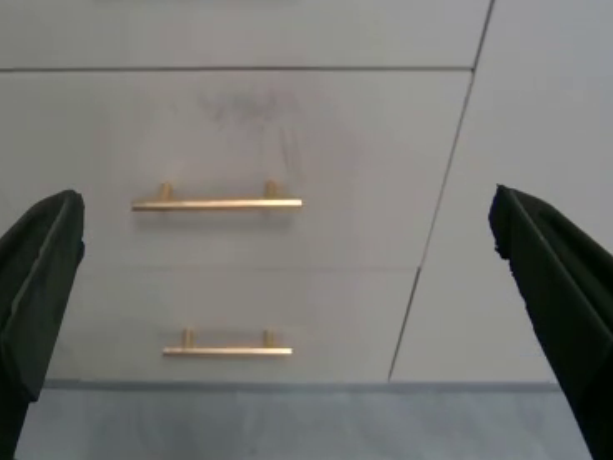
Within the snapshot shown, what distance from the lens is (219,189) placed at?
1.707 ft

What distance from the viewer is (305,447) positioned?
79.4 centimetres

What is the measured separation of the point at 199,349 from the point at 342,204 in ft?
0.881

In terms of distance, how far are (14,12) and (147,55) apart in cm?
10.2

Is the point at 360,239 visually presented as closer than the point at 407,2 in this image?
No

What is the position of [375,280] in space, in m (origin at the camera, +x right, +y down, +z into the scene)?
(0.077, 0.058, 0.643)

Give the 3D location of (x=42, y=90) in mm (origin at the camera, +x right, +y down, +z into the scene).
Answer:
(-217, -115, 428)

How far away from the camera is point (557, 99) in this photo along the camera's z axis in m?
0.492

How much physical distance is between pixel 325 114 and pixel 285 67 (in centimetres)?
5.6

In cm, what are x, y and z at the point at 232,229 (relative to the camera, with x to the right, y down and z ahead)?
(-7.7, -0.1, 55.8)

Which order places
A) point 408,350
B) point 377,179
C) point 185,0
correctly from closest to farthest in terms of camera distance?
1. point 185,0
2. point 377,179
3. point 408,350

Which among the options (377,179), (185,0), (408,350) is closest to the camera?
(185,0)

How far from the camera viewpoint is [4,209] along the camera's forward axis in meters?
0.512

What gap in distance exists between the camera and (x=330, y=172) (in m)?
0.520

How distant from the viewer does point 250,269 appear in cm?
60.5

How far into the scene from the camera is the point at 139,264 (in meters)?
0.583

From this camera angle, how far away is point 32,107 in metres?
0.437

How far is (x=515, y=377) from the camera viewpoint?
0.843m

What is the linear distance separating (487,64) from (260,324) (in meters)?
0.391

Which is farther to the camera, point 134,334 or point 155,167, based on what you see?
point 134,334

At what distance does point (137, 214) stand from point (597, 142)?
439 mm

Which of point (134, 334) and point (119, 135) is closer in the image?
point (119, 135)

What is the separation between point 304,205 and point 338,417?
0.416m
